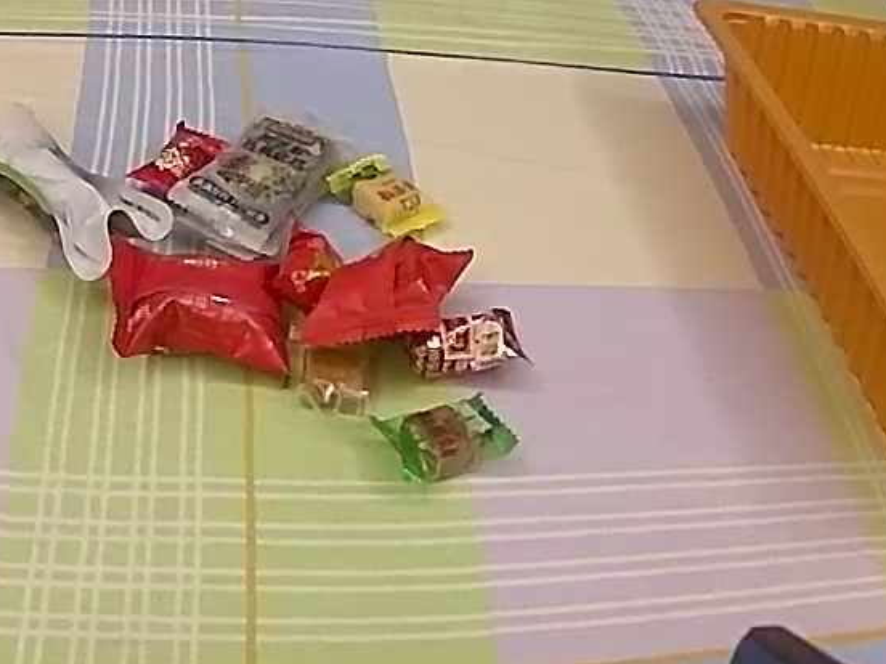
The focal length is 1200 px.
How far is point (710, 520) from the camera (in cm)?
39.2
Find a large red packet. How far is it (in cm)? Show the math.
Position in the image: (196, 308)
Opposite edges: (109, 291), (282, 317)
Size in pixels = √((282 − 109)² + (317 − 291)²) = 175 px
Real size ≈ 6.0 cm
Distance from the camera = focal length × real size / size in pixels = 1200 × 6.0 / 175 = 41.1 cm
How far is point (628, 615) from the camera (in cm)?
36.1
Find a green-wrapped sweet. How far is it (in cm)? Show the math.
Position in the image: (442, 438)
Opposite edges: (393, 451), (510, 428)
Size in pixels = √((510 − 393)² + (451 − 428)²) = 119 px
Real size ≈ 3.9 cm
Distance from the camera = focal length × real size / size in pixels = 1200 × 3.9 / 119 = 39.3 cm
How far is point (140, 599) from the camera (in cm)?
34.4
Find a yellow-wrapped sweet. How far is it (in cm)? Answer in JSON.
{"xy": [389, 196], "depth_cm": 48.3}
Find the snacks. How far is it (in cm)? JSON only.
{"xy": [281, 278], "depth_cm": 41.7}
